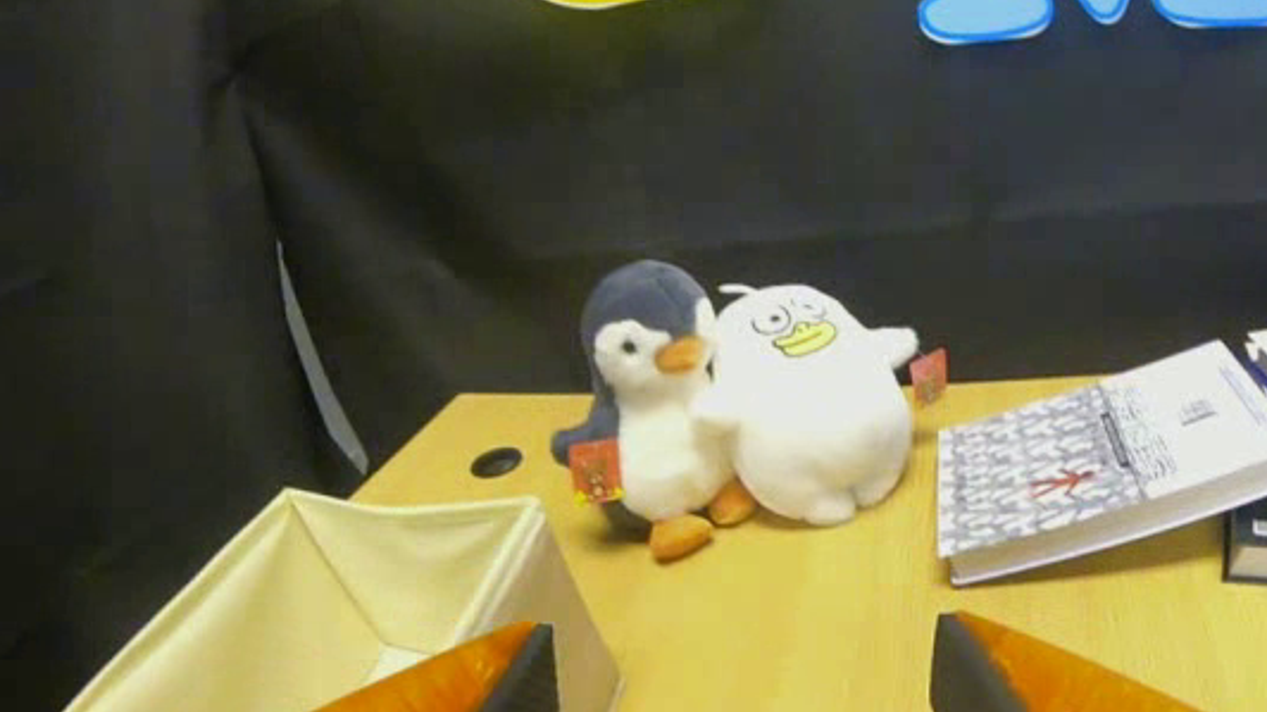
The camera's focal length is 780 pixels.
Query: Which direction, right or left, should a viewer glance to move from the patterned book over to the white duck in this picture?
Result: left
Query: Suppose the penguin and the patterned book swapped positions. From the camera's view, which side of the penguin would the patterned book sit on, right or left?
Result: left
